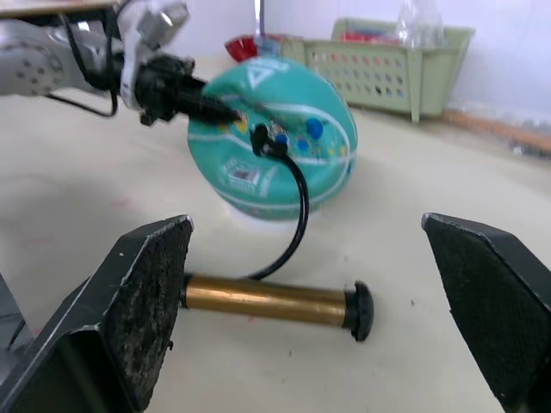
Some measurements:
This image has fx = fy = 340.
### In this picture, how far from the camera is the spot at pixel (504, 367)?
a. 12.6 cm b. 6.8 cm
b

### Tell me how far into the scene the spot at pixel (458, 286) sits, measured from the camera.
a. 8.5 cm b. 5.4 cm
a

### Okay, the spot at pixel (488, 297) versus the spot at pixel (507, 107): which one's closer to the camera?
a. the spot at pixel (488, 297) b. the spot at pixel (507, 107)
a

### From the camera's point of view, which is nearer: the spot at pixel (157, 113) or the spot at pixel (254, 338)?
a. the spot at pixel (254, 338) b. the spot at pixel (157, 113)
a

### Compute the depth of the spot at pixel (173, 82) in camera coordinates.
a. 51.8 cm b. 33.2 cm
b

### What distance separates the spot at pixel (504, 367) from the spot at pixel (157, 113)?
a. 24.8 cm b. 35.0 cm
b

